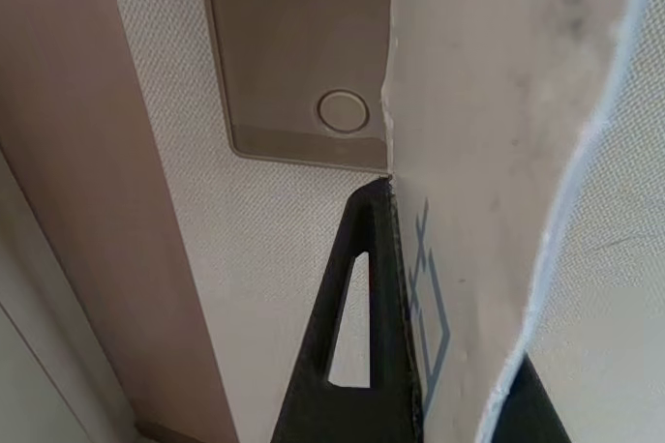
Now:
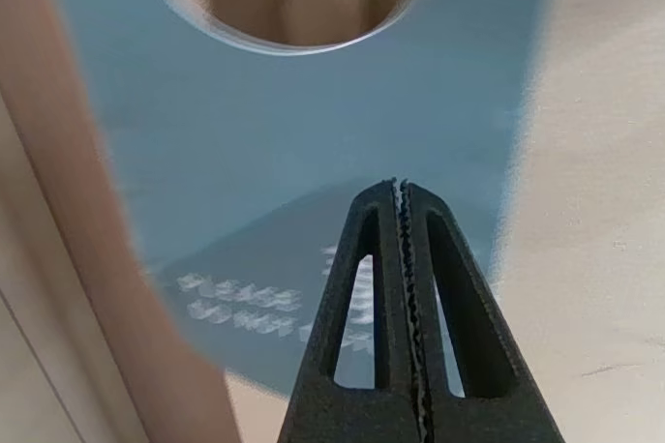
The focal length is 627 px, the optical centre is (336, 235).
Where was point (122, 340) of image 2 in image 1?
[74, 256]
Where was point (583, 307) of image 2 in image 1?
[601, 171]
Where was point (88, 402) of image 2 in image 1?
[42, 321]
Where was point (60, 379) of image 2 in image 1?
[9, 298]
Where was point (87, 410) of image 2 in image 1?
[41, 329]
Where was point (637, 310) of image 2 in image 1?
[662, 171]
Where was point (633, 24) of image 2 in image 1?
out of view
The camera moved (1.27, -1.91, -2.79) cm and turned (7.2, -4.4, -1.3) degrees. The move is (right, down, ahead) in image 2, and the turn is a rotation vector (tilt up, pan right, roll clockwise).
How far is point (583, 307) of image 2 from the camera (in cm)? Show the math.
In image 1: (601, 171)
Lens distortion: small
Corrected for the turn = (601, 171) rotated by (-7.2, 4.4, 1.3) degrees = (659, 256)
Disparity in x = 659 - 583 = 76 px
Pixels from centre = 659 - 336 = 323 px
Depth = (focal length * move right - pixels from centre * move ahead) / disparity = (627 * 1.27 - 323 * (-2.79)) / 76 = (796.29 - (-901.17)) / 76 = 1697.46 / 76 = 22.3 cm
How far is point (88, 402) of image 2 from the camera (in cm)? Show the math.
In image 1: (42, 321)
Lens distortion: small
Corrected for the turn = (42, 321) rotated by (-7.2, 4.4, 1.3) degrees = (90, 393)
Disparity in y = 393 - 402 = -9 px, too small to triangulate
Estimated depth: about 73.6 cm
